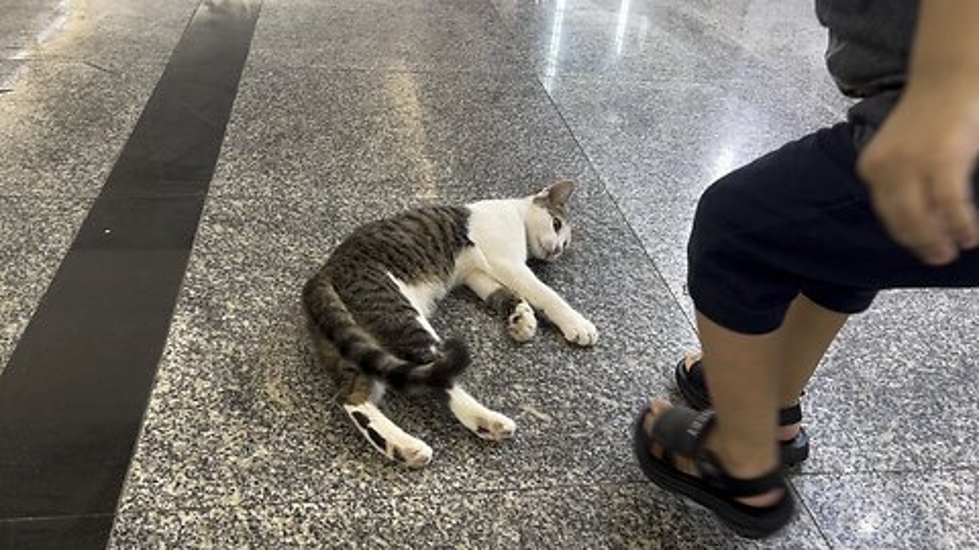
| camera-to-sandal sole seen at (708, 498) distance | 147cm. |
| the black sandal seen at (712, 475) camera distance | 145cm. |
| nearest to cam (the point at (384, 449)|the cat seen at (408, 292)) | The point at (384, 449). |
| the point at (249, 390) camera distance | 167cm. |
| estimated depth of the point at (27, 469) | 154cm. |
